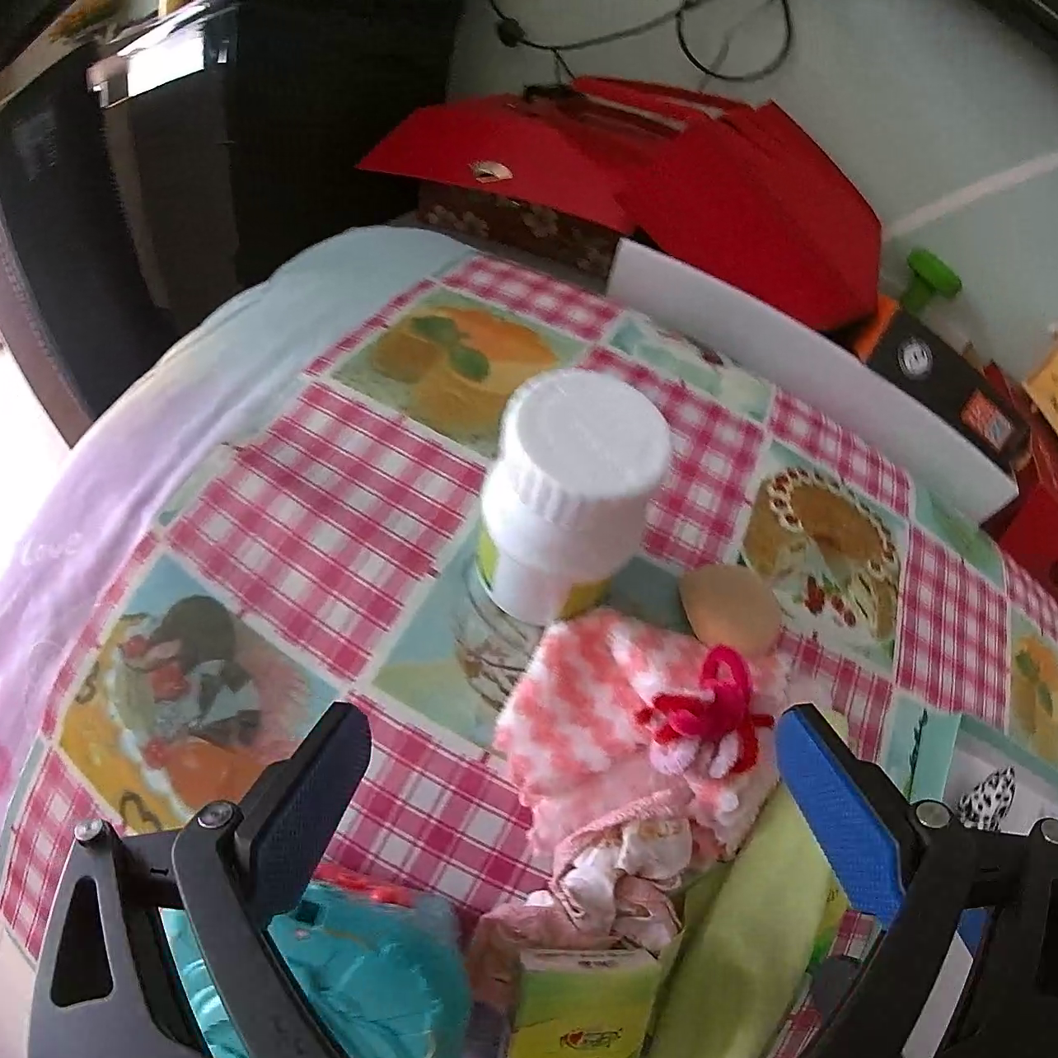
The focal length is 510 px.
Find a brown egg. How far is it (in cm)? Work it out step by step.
Pixel: (729, 604)
Endpoints: (717, 564), (748, 658)
Span in pixels = √((748 − 717)² + (658 − 564)²) = 99 px
True span ≈ 4.6 cm
Distance from the camera = focal length × true span / span in pixels = 510 × 4.6 / 99 = 23.7 cm
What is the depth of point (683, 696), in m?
0.161
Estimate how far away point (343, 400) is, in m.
0.249
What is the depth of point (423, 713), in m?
0.193
